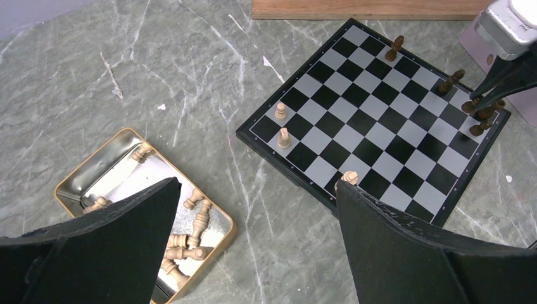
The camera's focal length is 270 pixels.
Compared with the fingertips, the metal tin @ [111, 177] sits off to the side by 21 cm left.
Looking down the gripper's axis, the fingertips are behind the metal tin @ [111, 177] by 12 cm.
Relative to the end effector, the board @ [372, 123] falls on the right.
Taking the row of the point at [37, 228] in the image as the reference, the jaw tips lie above it.
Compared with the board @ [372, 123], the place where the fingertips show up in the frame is lower.
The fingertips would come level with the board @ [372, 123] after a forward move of 20 cm.
